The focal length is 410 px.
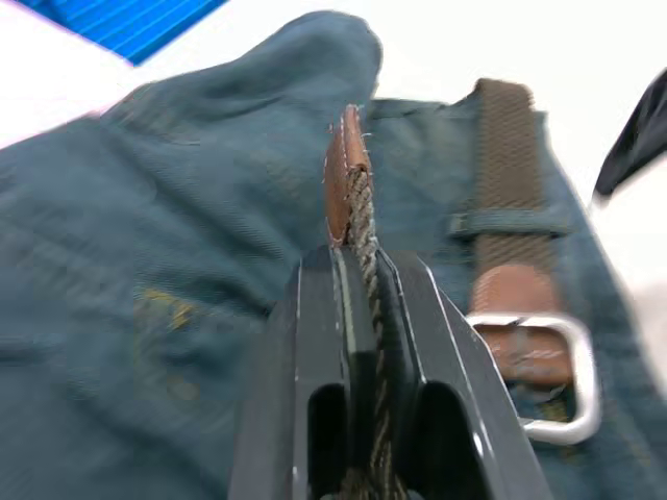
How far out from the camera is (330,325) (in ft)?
0.200

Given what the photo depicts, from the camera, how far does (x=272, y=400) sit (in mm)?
54

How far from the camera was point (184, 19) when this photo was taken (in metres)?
0.429

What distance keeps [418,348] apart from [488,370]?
0.43 inches

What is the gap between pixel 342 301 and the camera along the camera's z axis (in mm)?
65

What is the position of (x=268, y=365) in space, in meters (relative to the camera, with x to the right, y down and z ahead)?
(-0.009, 0.016, 0.058)

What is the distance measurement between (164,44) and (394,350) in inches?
18.39

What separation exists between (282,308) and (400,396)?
2.2 cm

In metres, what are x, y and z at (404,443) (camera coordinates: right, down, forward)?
(0.011, 0.029, 0.060)

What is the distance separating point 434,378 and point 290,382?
0.019m

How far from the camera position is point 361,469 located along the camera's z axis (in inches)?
2.44

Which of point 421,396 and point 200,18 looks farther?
point 200,18

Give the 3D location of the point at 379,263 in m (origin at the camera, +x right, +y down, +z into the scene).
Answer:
(0.008, 0.003, 0.073)

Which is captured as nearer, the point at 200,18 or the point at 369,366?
the point at 369,366

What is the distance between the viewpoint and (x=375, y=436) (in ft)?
0.205

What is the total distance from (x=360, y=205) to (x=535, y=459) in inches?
1.94

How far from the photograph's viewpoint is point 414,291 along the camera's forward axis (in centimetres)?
6.6

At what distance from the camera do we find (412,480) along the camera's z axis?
61 mm

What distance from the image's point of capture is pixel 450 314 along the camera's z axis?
0.065 m

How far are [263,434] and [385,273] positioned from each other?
0.032 metres
